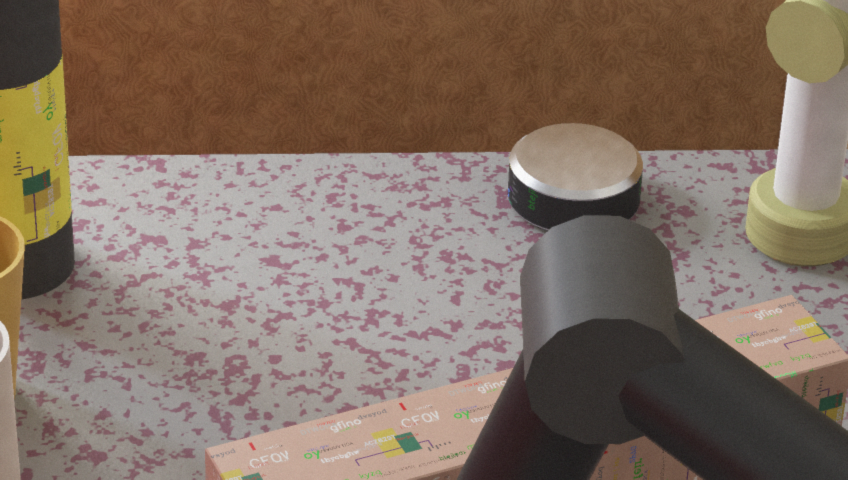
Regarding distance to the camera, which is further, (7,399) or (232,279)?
(232,279)

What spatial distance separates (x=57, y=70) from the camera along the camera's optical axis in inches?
60.42

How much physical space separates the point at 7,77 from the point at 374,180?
296 mm

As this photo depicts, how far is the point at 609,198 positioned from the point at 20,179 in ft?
1.204

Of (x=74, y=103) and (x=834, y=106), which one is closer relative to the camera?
(x=834, y=106)

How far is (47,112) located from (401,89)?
0.425m

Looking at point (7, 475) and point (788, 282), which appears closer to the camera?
point (7, 475)

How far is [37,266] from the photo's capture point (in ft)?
5.216

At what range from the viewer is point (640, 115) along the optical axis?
1.934 metres

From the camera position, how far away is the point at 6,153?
1.536 m

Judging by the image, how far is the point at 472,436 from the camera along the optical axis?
1.220 metres

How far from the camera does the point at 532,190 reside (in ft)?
5.435

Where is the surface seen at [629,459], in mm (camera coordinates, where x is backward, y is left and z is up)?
(-1248, -97, -104)

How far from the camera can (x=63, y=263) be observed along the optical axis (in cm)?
160.7

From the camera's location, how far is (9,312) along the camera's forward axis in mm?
1465

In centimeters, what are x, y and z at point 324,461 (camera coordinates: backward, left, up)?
(-120.3, 4.5, -10.1)

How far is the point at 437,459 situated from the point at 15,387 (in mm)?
394

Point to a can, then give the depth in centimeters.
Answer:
(573, 175), 166.1 centimeters
